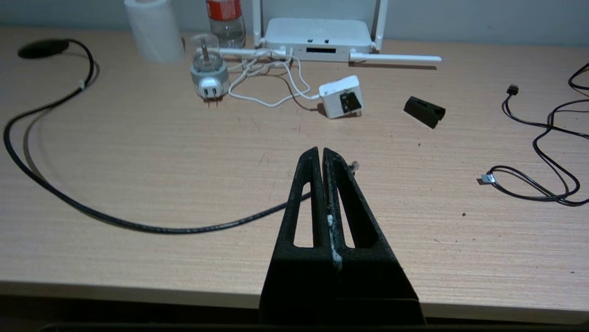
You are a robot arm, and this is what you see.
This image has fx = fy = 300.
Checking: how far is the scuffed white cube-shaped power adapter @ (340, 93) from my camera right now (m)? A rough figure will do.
It's 0.43 meters away.
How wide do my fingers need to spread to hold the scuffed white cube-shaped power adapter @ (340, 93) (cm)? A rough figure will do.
Approximately 6 centimeters.
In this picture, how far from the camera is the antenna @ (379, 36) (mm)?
Close to 594 millimeters.
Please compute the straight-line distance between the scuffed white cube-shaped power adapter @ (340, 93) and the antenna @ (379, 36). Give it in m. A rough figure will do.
About 0.25 meters.
